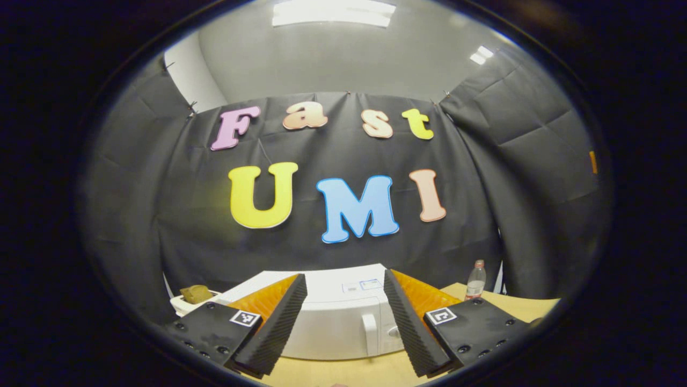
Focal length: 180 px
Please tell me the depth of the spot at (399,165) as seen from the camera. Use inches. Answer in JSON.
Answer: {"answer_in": 34.7}
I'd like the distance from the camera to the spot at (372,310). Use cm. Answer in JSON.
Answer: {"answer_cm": 25.7}
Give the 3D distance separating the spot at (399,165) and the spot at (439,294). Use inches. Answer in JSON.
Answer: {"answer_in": 34.4}
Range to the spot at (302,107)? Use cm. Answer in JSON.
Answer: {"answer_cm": 93.6}
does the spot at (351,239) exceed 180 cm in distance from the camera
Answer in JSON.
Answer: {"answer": false}
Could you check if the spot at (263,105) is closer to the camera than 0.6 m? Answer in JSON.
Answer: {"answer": false}
